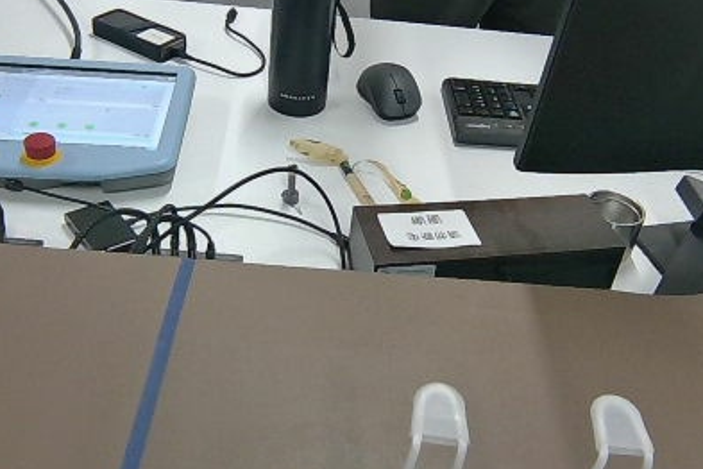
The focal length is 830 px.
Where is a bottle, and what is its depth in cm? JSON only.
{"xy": [304, 8], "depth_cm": 89.5}
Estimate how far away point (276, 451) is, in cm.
46.5
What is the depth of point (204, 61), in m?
1.06
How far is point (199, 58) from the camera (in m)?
1.06
